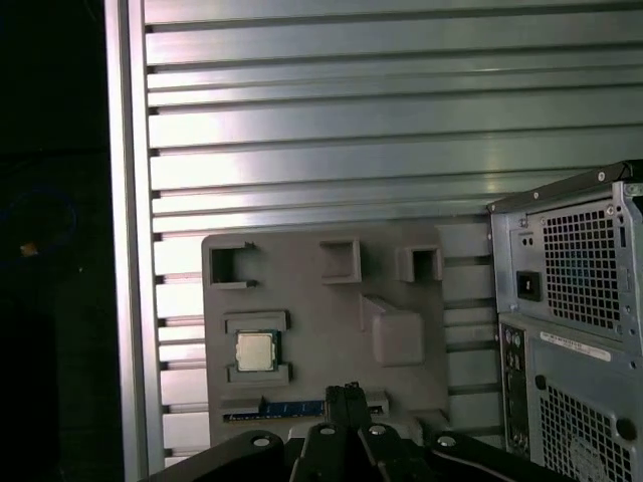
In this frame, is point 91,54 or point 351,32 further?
point 91,54

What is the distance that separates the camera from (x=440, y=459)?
0.098 meters

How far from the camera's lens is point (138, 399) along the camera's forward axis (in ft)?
1.197

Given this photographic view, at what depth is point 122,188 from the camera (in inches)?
14.56

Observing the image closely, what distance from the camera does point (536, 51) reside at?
0.381 meters

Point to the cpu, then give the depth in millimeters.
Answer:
(255, 352), 347 millimeters

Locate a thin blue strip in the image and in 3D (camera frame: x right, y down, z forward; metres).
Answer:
(292, 408), at (-0.025, 0.142, 0.347)

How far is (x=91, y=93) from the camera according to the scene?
1.232 m

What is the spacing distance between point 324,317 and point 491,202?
19.2 cm

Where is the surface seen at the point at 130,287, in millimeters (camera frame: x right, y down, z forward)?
(-178, 39, 367)

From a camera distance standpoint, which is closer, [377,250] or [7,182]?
[377,250]

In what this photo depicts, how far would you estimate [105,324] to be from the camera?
120.5 cm

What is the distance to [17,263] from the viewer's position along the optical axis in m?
1.206

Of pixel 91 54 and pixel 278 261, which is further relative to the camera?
pixel 91 54

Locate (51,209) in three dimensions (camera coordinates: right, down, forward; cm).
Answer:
(-83.8, -11.3, 121.9)

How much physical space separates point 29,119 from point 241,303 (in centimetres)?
128.8

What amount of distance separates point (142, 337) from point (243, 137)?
0.690 ft

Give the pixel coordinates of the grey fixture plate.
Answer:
[322,311]

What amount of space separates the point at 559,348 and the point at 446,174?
0.590 feet

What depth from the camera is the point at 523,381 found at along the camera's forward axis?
321 millimetres
